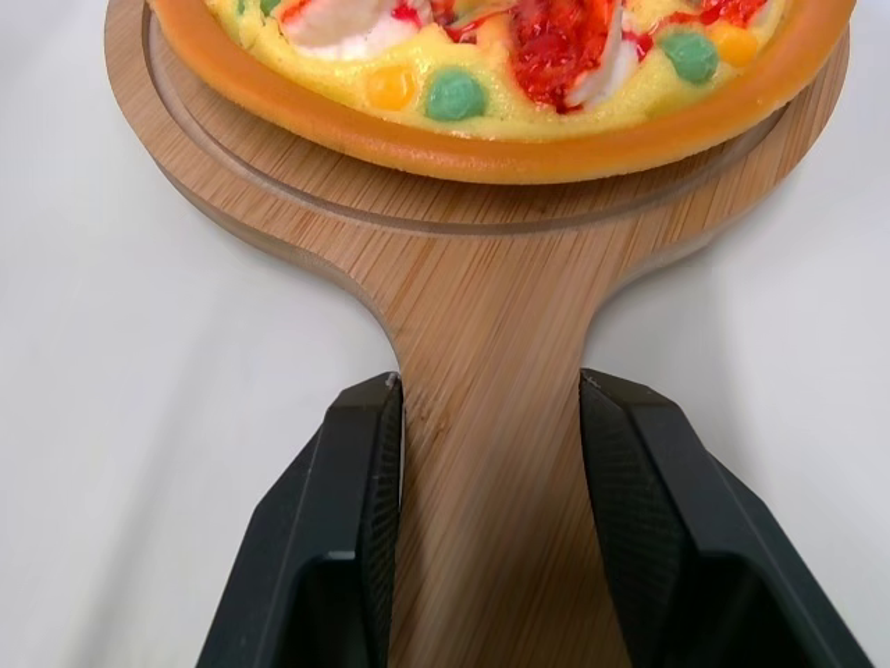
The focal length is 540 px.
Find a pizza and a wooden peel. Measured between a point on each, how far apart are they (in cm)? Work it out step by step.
Pizza: at (518, 70), depth ≈ 9.9 cm
Wooden peel: at (483, 279), depth ≈ 10.4 cm
Difference in the image plane ≈ 3.9 cm
Depth difference = 10.4 - 9.9 = 0.5 cm
Distance = √(difference in the image plane² + depth difference²) = √(3.9² + 0.5²) = 3.9 cm
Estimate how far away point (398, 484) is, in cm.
8.5
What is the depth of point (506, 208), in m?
0.108
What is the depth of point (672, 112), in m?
0.104
